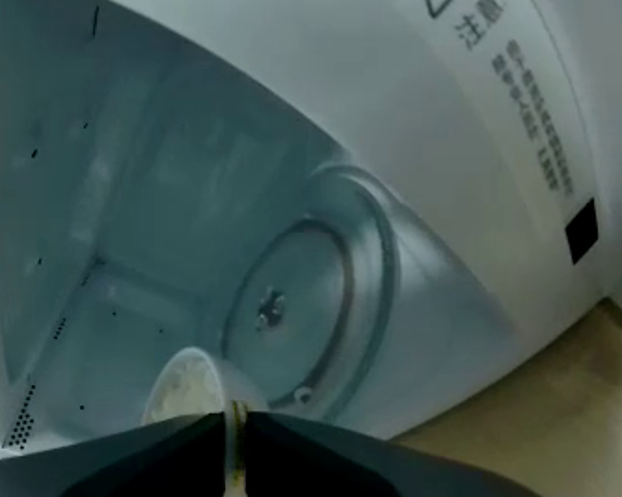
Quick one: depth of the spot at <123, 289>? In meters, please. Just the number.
0.32
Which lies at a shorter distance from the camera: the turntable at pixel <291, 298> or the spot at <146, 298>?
turntable at pixel <291, 298>
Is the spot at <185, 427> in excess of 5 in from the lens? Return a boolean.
false
